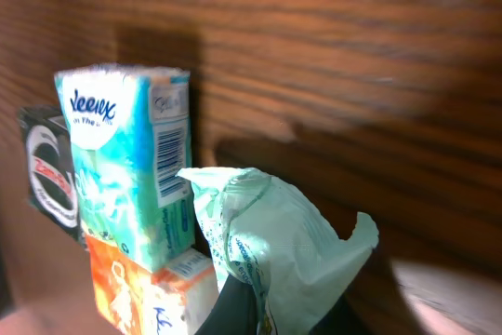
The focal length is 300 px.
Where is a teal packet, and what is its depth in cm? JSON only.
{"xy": [123, 101], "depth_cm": 10.0}
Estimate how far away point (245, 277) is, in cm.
7.3
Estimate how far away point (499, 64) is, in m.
0.065
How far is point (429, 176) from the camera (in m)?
0.079
